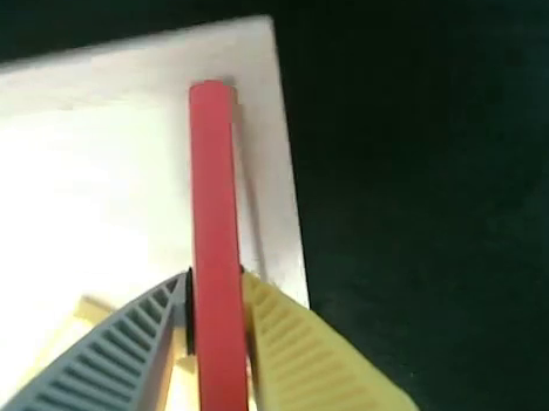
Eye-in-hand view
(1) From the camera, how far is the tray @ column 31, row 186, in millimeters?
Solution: About 122 millimeters from the camera.
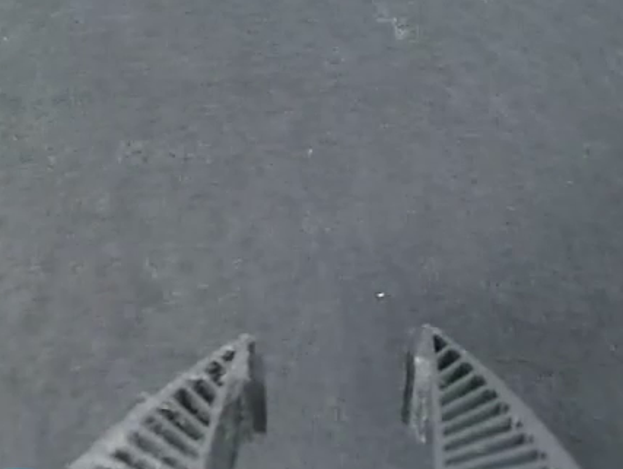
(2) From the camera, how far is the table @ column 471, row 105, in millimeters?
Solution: About 189 millimeters from the camera.
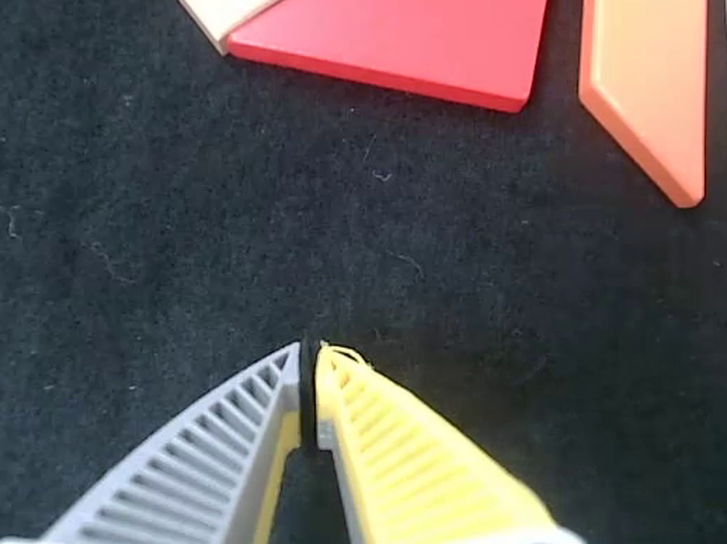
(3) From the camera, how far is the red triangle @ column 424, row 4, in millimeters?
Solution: About 150 millimeters from the camera.
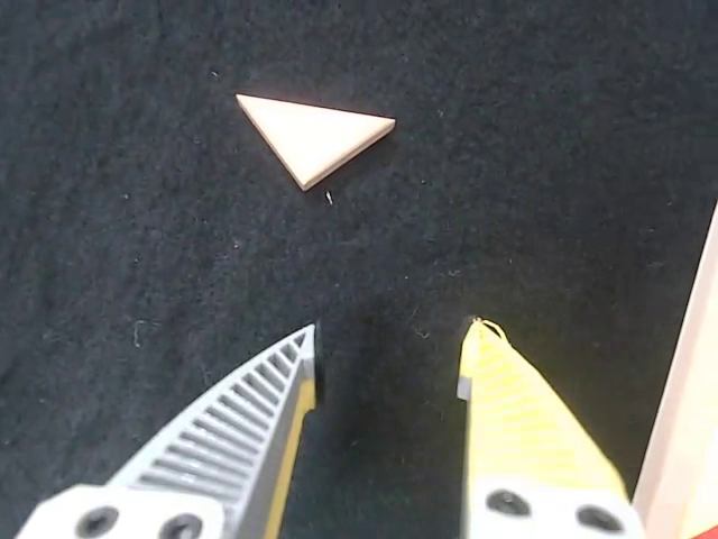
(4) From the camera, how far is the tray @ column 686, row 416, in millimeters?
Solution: About 147 millimeters from the camera.
